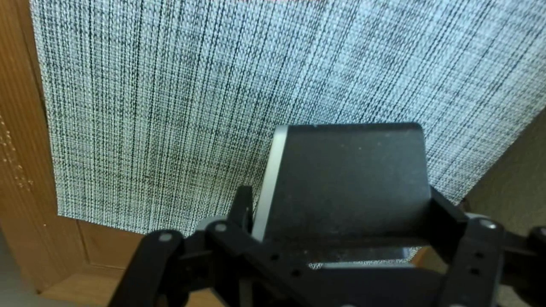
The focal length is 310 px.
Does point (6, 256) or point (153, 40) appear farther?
point (6, 256)

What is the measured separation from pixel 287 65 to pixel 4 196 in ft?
0.937

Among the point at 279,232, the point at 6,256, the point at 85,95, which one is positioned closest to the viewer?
the point at 279,232

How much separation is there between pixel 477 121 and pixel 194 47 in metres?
0.203

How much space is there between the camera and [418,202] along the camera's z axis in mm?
141

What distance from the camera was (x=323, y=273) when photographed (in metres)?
0.082

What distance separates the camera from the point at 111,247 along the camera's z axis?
32.4 centimetres

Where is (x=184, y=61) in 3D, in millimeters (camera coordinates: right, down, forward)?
(-59, -62, 205)

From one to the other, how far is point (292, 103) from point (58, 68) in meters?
0.160

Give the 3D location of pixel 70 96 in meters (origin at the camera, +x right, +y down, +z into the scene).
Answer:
(-0.146, -0.042, 0.224)

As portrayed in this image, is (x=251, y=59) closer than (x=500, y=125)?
Yes

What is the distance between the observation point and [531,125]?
0.222 m

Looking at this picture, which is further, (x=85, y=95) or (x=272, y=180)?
(x=85, y=95)

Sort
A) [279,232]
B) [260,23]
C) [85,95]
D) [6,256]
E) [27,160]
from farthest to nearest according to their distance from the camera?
[6,256]
[27,160]
[85,95]
[260,23]
[279,232]

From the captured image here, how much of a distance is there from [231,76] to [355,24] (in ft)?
0.277

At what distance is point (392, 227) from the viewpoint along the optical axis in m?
0.139

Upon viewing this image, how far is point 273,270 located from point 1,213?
13.44 inches

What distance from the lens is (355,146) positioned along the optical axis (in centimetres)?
14.0

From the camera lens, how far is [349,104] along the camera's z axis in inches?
8.59

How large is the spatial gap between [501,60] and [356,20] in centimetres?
9.9

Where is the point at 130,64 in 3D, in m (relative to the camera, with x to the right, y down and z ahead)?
(-0.096, -0.060, 0.208)

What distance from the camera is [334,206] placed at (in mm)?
138

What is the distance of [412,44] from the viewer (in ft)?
0.640
